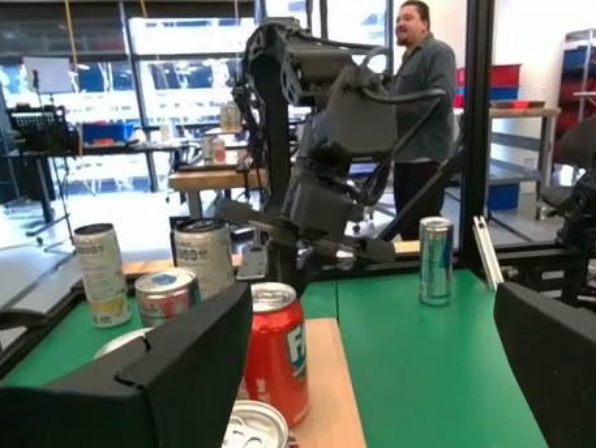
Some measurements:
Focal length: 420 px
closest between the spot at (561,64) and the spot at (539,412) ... The spot at (539,412)
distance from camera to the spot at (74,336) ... 0.665 m
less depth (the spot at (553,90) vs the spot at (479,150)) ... The spot at (479,150)
